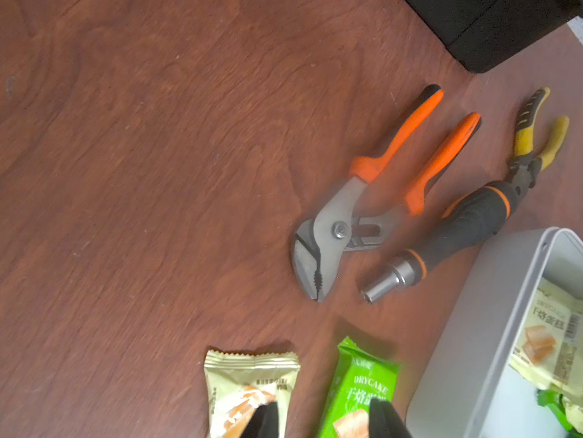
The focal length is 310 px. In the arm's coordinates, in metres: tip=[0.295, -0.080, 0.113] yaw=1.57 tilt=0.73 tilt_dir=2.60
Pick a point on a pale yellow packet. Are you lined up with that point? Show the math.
Pale yellow packet: pixel (249, 382)
Going straight down, the gripper lands at: (259, 348)
Gap right in the image ≈ -0.008 m
Gap up in the image ≈ -0.014 m
Image right, in the arm's axes = (cos(yaw), sin(yaw)) = (cos(1.57), sin(1.57)) = (0.001, 1.000)
Image up, in the arm's axes = (-sin(yaw), cos(yaw)) = (-1.000, 0.001)
Move = gap right × image right + gap up × image up = -0.008 × (0.001, 1.000) + (-0.014) × (-1.000, 0.001) = (0.014, -0.008) m
Target = tip + move = (0.295, -0.080) + (0.014, -0.008) = (0.309, -0.088) m
Distance to move = √(0.014² + (-0.008)²) = 0.016 m
Lined up (within 0.02 m)? 0.016 < 0.02, so yes
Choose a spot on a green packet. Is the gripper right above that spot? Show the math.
Green packet: pixel (365, 380)
Going straight down, the gripper lands at: (259, 348)
Gap right in the image ≈ 0.064 m
Gap up in the image ≈ -0.021 m
Image right, in the arm's axes = (cos(yaw), sin(yaw)) = (cos(1.57), sin(1.57)) = (0.001, 1.000)
Image up, in the arm's axes = (-sin(yaw), cos(yaw)) = (-1.000, 0.001)
Move = gap right × image right + gap up × image up = 0.064 × (0.001, 1.000) + (-0.021) × (-1.000, 0.001) = (0.021, 0.064) m
Target = tip + move = (0.295, -0.080) + (0.021, 0.064) = (0.316, -0.016) m
Distance to move = √(0.021² + 0.064²) = 0.067 m
Lined up (within 0.02 m)? 0.067 ≥ 0.02, so no
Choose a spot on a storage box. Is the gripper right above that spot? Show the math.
Storage box: pixel (480, 427)
Going straight down, the gripper lands at: (259, 348)
Gap right in the image ≈ 0.118 m
Gap up in the image ≈ -0.043 m
Image right, in the arm's axes = (cos(yaw), sin(yaw)) = (cos(1.57), sin(1.57)) = (0.001, 1.000)
Image up, in the arm's axes = (-sin(yaw), cos(yaw)) = (-1.000, 0.001)
Move = gap right × image right + gap up × image up = 0.118 × (0.001, 1.000) + (-0.043) × (-1.000, 0.001) = (0.043, 0.118) m
Target = tip + move = (0.295, -0.080) + (0.043, 0.118) = (0.338, 0.038) m
Distance to move = √(0.043² + 0.118²) = 0.126 m
Lined up (within 0.02 m)? 0.126 ≥ 0.02, so no
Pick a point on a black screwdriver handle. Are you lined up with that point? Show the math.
Black screwdriver handle: pixel (474, 218)
Going straight down, the gripper lands at: (259, 348)
Gap right in the image ≈ 0.152 m
Gap up in the image ≈ 0.080 m
Image right, in the arm's axes = (cos(yaw), sin(yaw)) = (cos(1.57), sin(1.57)) = (0.001, 1.000)
Image up, in the arm's axes = (-sin(yaw), cos(yaw)) = (-1.000, 0.001)
Move = gap right × image right + gap up × image up = 0.152 × (0.001, 1.000) + 0.080 × (-1.000, 0.001) = (-0.080, 0.152) m
Target = tip + move = (0.295, -0.080) + (-0.080, 0.152) = (0.215, 0.072) m
Distance to move = √((-0.080)² + 0.152²) = 0.172 m
Lined up (within 0.02 m)? 0.172 ≥ 0.02, so no
